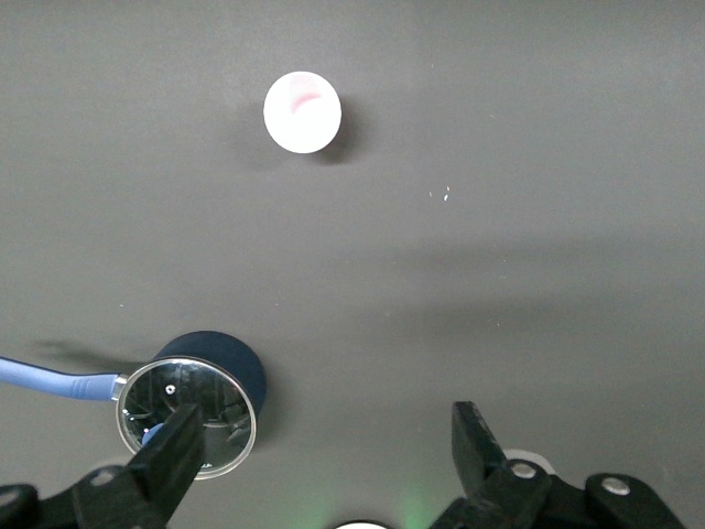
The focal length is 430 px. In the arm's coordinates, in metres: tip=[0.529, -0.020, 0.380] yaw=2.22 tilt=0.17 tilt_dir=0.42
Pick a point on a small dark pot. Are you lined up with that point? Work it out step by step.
Small dark pot: pixel (210, 380)
Going straight down, the gripper lands at: (359, 242)
Offset right in the image ≈ -0.183 m
Offset up in the image ≈ -0.157 m
Image right, in the arm's axes = (cos(yaw), sin(yaw)) = (cos(2.22), sin(2.22)) = (-0.605, 0.797)
Image up, in the arm's axes = (-sin(yaw), cos(yaw)) = (-0.797, -0.605)
Move = offset right × image right + offset up × image up = -0.183 × (-0.605, 0.797) + (-0.157) × (-0.797, -0.605) = (0.236, -0.051) m
Target = tip + move = (0.529, -0.020) + (0.236, -0.051) = (0.765, -0.071) m
Distance to move = √(0.236² + (-0.051)²) = 0.241 m
Lined up (within 0.02 m)? 0.241 ≥ 0.02, so no
